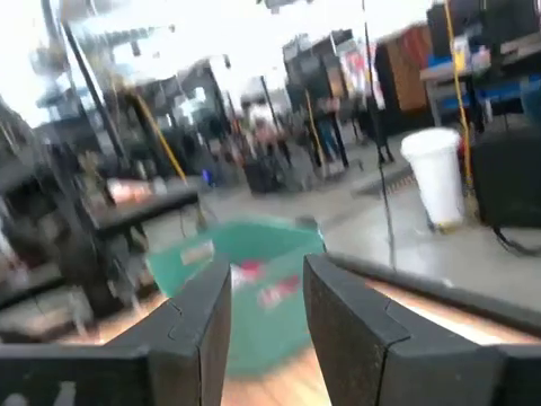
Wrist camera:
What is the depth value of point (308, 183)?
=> 504.6 cm
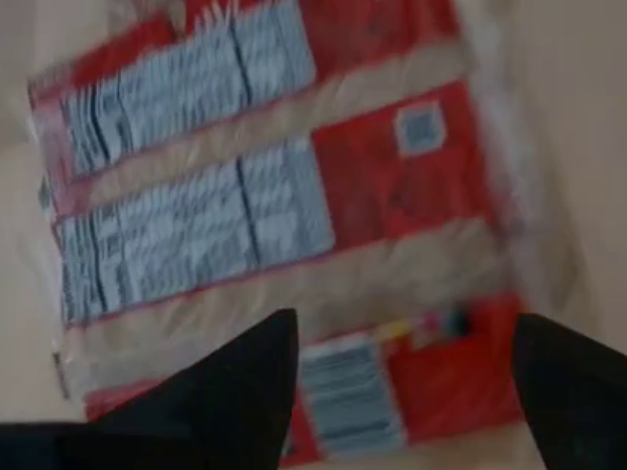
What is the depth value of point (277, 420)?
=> 8.9 cm
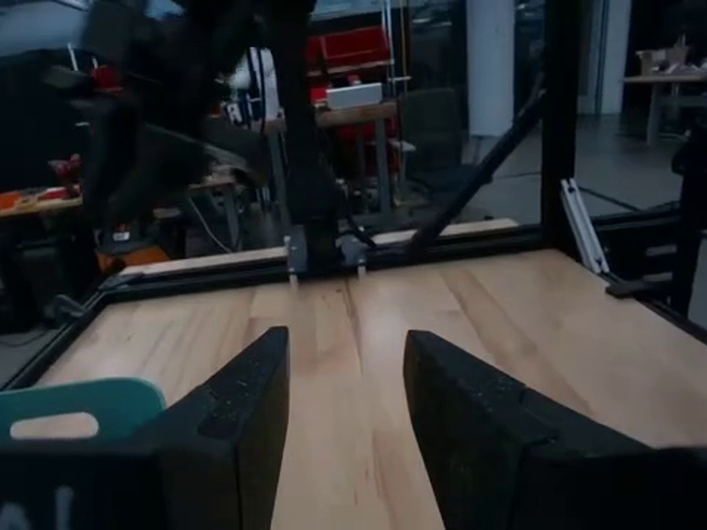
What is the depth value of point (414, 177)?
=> 356.0 cm
